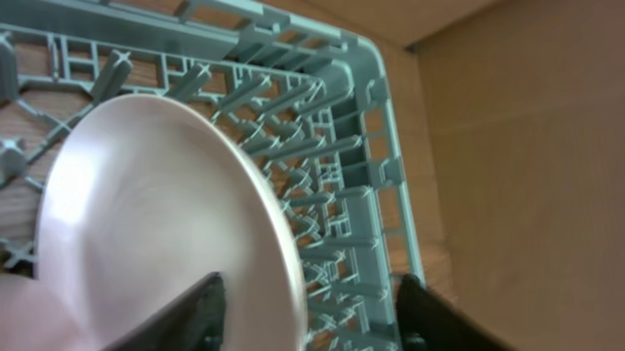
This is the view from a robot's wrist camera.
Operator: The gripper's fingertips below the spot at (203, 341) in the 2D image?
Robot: No.
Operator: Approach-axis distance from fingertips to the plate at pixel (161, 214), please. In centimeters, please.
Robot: 7.0 centimeters.
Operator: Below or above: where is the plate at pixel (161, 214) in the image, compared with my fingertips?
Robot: Above.
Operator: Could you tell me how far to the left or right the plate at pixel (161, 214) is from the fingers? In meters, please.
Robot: 0.078 meters left.
